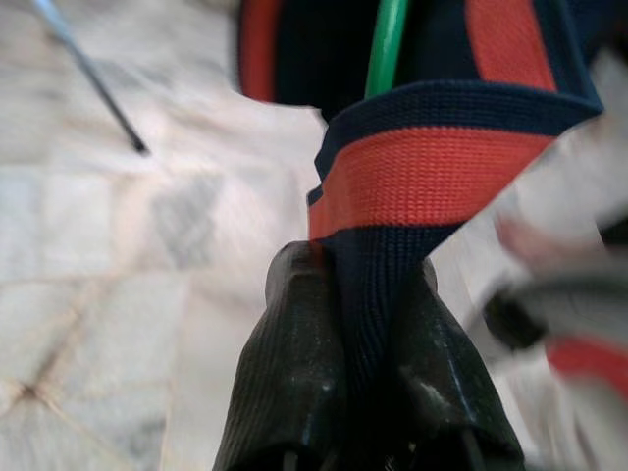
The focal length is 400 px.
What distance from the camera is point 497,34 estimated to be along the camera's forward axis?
64 mm

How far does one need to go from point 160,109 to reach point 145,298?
0.49 meters

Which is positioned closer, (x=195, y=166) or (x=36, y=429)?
(x=36, y=429)

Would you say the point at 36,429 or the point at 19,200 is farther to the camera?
the point at 19,200

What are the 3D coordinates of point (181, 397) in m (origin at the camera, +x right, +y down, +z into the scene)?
(-0.267, 0.315, 0.757)

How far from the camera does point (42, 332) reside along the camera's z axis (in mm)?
774

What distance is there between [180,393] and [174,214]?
0.39 metres

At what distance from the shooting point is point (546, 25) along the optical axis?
6.3 cm

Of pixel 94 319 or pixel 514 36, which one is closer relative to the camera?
pixel 514 36

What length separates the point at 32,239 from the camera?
84.2 centimetres

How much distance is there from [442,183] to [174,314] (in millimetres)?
843

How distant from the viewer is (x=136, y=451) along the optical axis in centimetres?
71.0

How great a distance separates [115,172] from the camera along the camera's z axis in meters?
0.92

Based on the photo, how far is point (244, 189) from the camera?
3.093 feet

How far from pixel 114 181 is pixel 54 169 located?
13.9 cm

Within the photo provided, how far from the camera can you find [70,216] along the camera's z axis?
0.87 metres

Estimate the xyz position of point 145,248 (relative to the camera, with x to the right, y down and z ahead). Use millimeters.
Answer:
(-380, 31, 862)

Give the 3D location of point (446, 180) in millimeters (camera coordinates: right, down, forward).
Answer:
(18, -8, 57)

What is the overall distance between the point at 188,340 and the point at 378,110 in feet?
2.70

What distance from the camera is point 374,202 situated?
0.06 m

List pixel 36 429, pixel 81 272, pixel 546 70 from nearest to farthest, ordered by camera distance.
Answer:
1. pixel 546 70
2. pixel 36 429
3. pixel 81 272

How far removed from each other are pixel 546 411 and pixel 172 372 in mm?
793

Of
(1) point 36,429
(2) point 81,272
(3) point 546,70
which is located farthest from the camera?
(2) point 81,272
